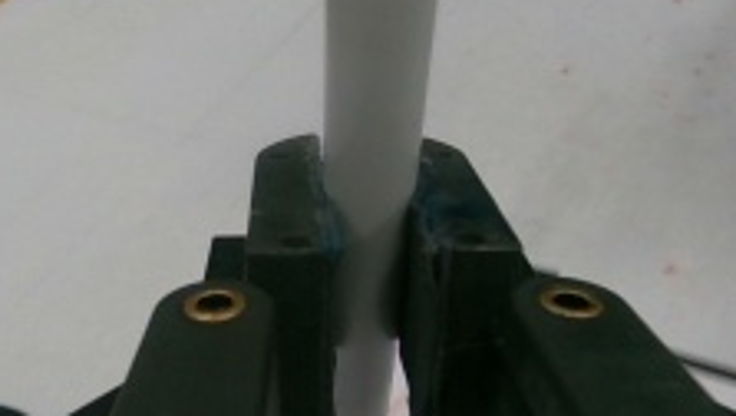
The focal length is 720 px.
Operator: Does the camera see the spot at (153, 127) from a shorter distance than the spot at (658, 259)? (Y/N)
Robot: N
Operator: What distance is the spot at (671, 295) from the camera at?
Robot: 0.190 m
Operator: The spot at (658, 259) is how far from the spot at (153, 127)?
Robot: 0.172 m
